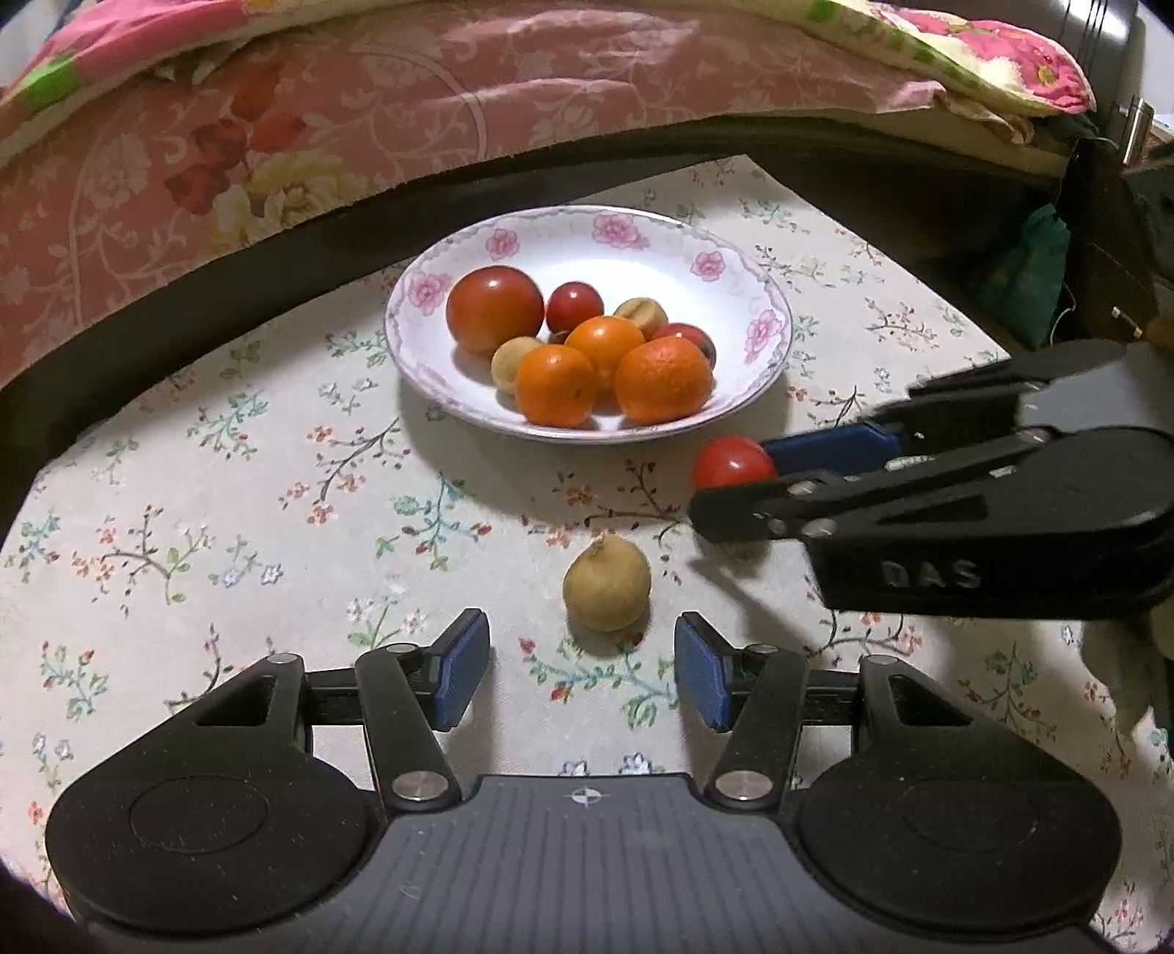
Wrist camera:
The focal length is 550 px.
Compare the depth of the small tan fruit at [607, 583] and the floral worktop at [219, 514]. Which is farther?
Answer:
the floral worktop
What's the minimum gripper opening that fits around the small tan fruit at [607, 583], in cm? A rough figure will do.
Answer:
3 cm
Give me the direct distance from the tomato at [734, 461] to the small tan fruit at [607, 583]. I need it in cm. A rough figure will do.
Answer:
6 cm
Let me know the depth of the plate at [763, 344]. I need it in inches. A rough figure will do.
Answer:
9 in
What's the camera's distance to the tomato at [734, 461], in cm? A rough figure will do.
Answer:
18 cm
